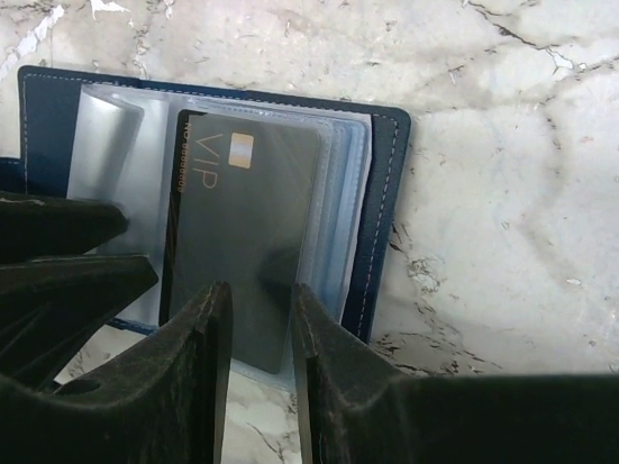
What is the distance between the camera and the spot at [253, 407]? 0.19 m
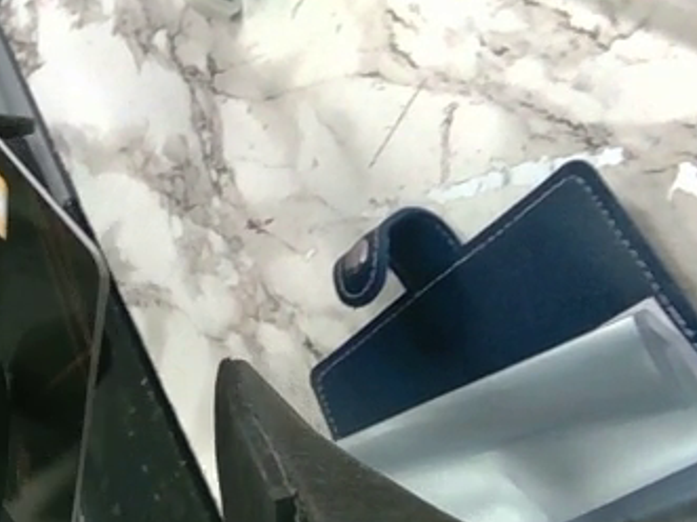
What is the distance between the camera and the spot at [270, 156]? 0.35 m
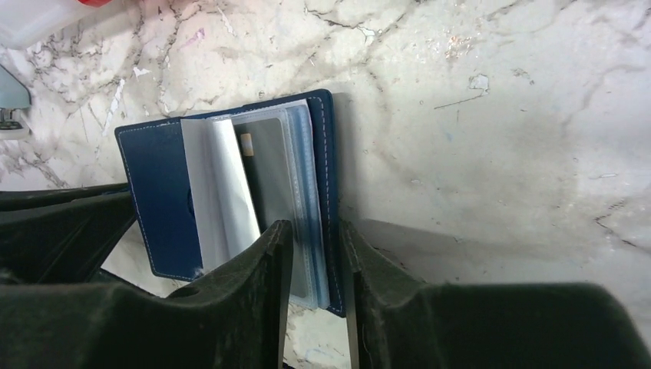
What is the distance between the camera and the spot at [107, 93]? 0.25 m
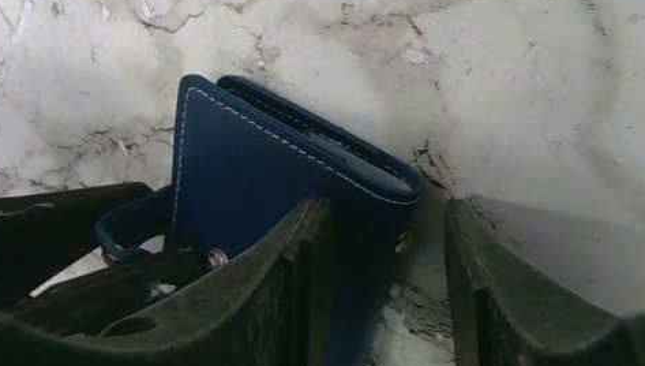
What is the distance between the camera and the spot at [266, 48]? 0.17 m
